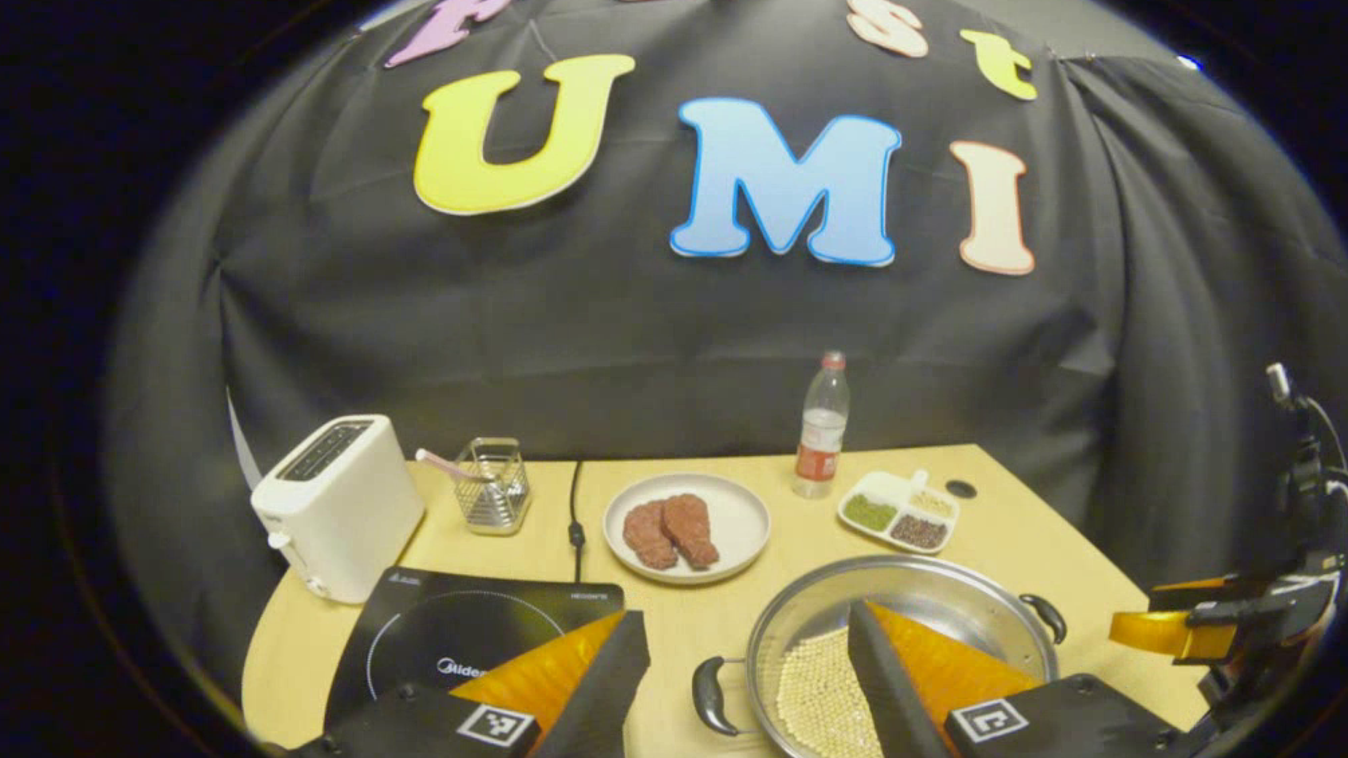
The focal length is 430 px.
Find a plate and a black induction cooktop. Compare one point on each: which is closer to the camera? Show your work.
Plate: pixel (735, 509), depth: about 56.9 cm
Black induction cooktop: pixel (444, 623), depth: about 28.6 cm
Compare the depths: 28.6 < 56.9
Closer to the camera: black induction cooktop
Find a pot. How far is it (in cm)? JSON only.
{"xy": [938, 592], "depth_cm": 36.5}
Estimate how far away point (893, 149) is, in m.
0.507
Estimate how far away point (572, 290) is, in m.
0.541
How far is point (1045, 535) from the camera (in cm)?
50.6
